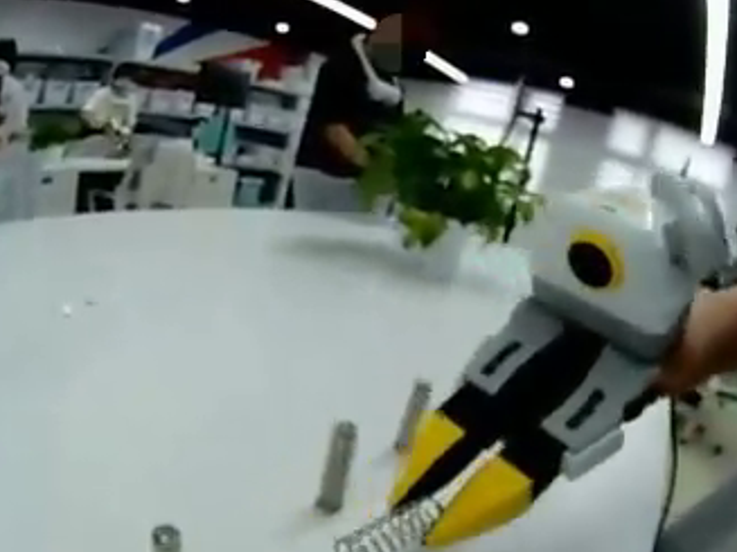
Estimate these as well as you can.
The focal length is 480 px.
The range from the camera to the surface at (697,305) is 227 millimetres.
The range from the camera to the surface at (46,300) is 478 millimetres.
The range from the camera to the surface at (544,539) is 260 millimetres.
The range from the camera to the surface at (384,408) is 393 millimetres.
The range from the camera to the surface at (61,138) is 2936 millimetres.
